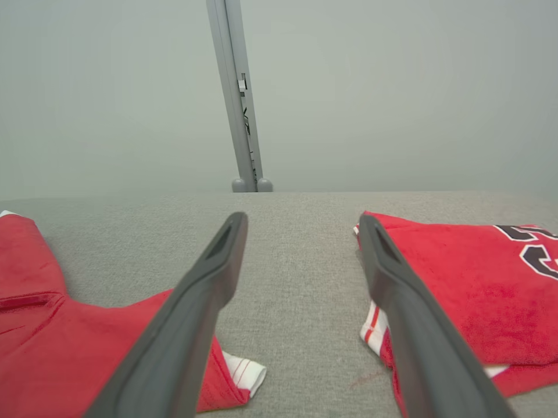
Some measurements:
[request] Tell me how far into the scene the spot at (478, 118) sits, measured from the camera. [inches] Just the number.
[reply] 22.8
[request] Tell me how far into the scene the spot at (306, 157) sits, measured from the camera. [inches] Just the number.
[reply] 27.9
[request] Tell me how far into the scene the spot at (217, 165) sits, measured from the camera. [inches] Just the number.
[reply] 30.2
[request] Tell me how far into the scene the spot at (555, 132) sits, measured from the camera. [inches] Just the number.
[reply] 22.0
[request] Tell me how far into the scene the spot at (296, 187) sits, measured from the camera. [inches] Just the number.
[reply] 30.0
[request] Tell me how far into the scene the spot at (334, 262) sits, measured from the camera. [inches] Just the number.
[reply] 11.1
